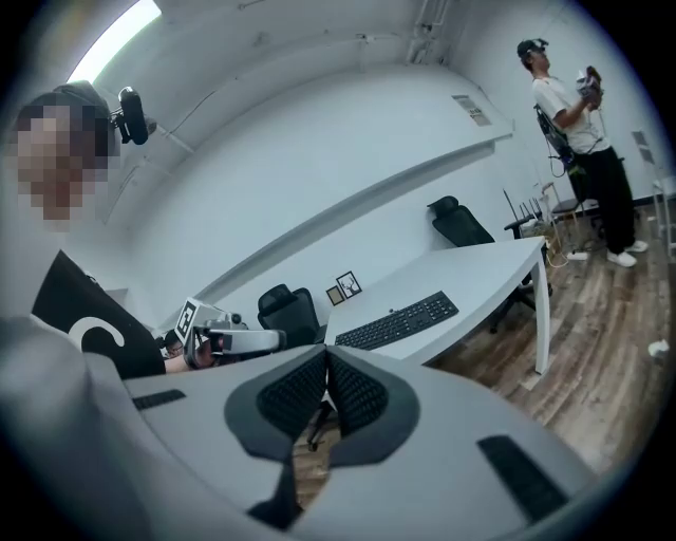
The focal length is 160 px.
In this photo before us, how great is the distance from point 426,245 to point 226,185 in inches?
71.76

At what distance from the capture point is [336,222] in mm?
1278

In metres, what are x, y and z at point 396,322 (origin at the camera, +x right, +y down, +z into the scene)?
(0.195, 0.167, 0.478)

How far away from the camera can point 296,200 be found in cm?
114.8

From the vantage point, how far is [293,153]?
113.1cm

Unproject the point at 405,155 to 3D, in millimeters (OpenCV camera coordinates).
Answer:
(580, -960, 1104)

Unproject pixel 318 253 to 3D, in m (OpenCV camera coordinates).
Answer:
(-0.141, -0.144, 1.295)

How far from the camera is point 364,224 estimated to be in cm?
127.2

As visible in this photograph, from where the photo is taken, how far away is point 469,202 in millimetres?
1212

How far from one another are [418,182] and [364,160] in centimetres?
53.0

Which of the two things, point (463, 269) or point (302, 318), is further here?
point (302, 318)

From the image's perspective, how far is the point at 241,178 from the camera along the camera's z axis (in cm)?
114.5

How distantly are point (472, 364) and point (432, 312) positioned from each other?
0.870 meters

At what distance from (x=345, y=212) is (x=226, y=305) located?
138.6 cm

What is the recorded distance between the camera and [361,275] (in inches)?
50.96

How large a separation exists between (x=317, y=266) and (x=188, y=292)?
127.2cm

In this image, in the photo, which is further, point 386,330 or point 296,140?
point 296,140

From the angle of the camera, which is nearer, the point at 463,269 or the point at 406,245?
the point at 463,269

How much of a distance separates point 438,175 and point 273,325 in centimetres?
197.1

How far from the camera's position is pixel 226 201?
1156 millimetres

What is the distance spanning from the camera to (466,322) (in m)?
0.332
